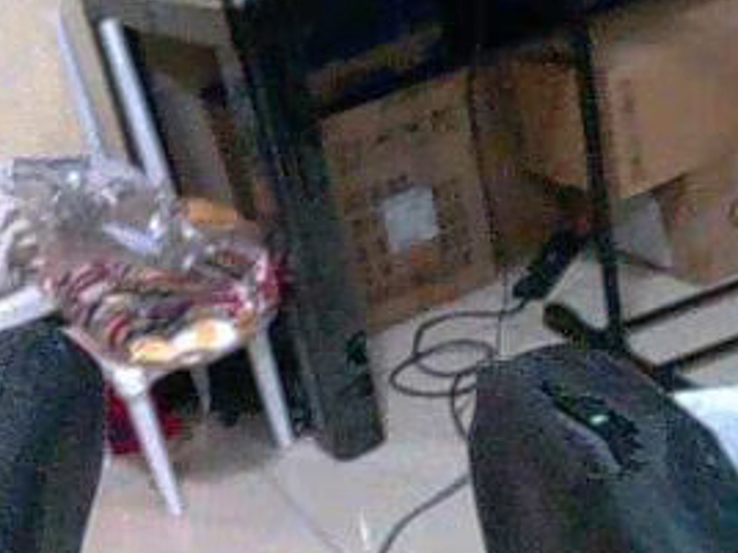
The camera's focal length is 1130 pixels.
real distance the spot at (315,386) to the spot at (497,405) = 1.5 meters.
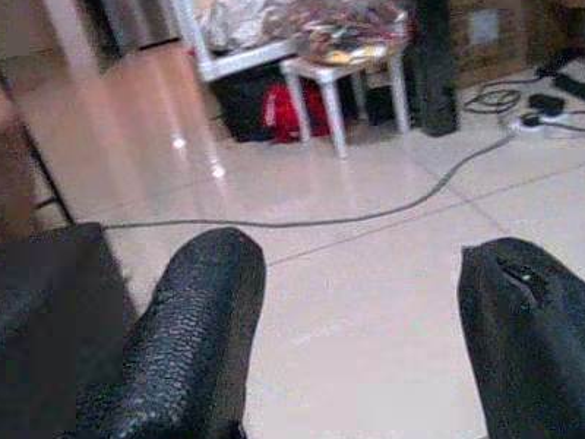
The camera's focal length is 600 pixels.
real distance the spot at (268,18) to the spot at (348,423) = 1.3 meters.
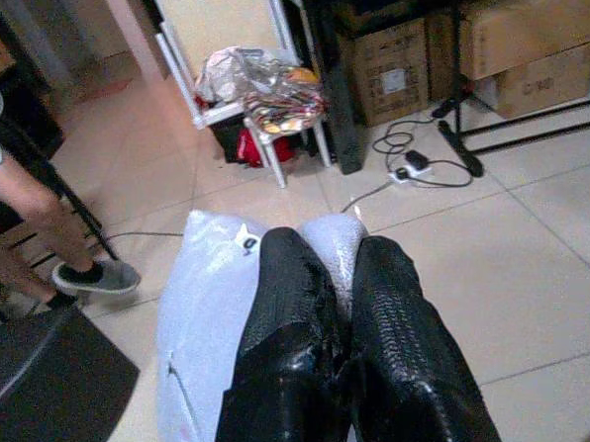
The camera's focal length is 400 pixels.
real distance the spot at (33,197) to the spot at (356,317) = 1.2 meters.
